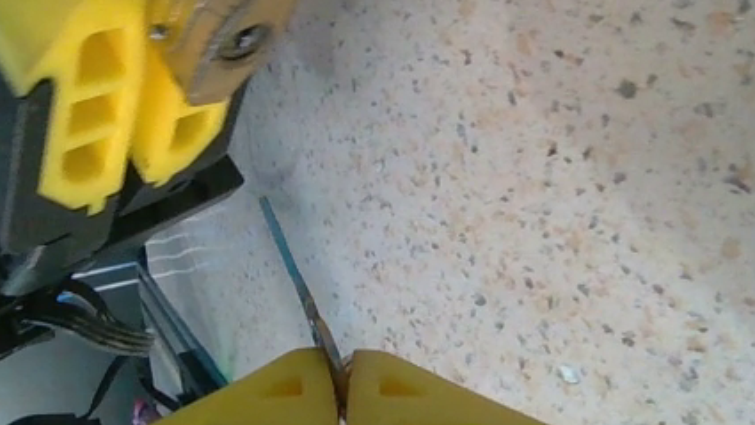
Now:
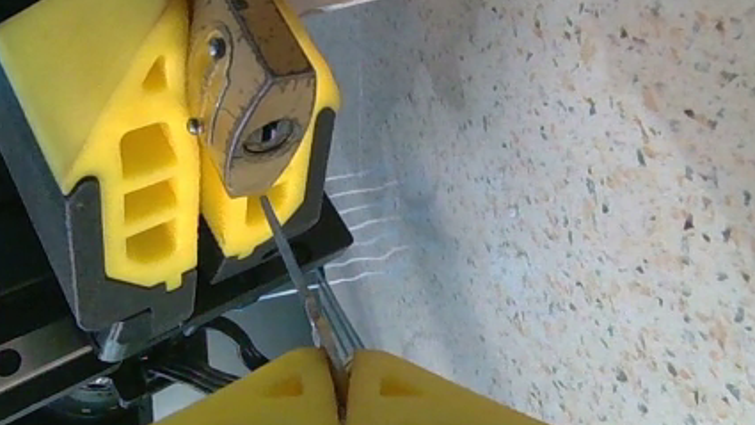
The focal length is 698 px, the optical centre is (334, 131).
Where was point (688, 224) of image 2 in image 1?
[552, 151]
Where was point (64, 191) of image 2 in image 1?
moved
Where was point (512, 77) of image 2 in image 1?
[387, 37]
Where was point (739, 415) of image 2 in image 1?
[587, 309]
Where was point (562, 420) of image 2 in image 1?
[417, 356]
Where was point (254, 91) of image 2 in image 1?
moved
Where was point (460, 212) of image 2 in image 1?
[320, 175]
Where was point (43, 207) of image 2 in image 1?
moved
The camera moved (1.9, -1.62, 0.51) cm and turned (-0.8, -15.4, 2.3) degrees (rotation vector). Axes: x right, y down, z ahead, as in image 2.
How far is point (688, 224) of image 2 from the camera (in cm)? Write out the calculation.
Match in image 1: (552, 151)
Lens distortion: small
Without the rotation = (552, 151) rotated by (0.8, 15.4, -2.3) degrees = (783, 129)
Shift in x = 783 - 688 = 95 px
Pixels from centre = 783 - 334 = 449 px
Depth = (focal length * move right - pixels from centre * move ahead) / shift = (698 * 1.9 - 449 * 0.51) / 95 = (1326.2 - 228.99) / 95 = 1097.21 / 95 = 11.5 cm
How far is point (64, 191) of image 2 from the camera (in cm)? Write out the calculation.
Match in image 1: it moved, so can't triangulate
Estimated depth ≈ 10.9 cm
